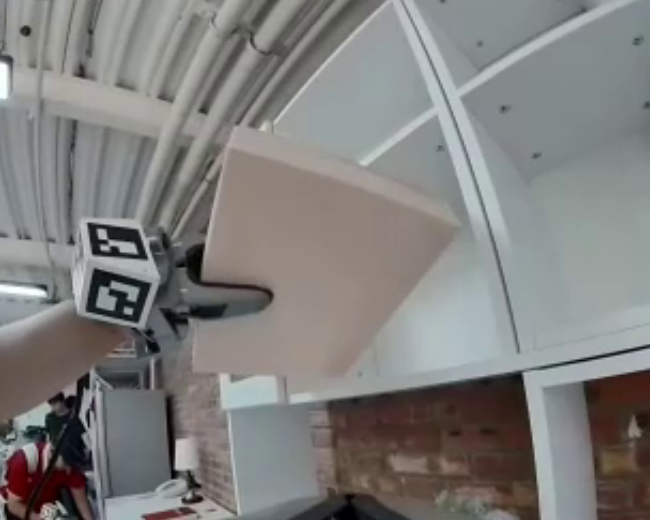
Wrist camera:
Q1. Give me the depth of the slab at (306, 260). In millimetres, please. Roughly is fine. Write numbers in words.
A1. three hundred forty-two millimetres

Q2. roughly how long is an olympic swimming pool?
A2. 50 metres.

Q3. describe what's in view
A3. A gripper with black-and-white square markers holds a flat pale board up by open white cabinets, in a room with exposed ceiling pipes and people in the background.

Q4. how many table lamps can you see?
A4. There is one lamp, with a white shade.

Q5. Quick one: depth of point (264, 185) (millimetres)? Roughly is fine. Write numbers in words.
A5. two hundred eighty-four millimetres

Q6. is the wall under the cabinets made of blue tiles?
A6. No, it's reddish-brown brick.

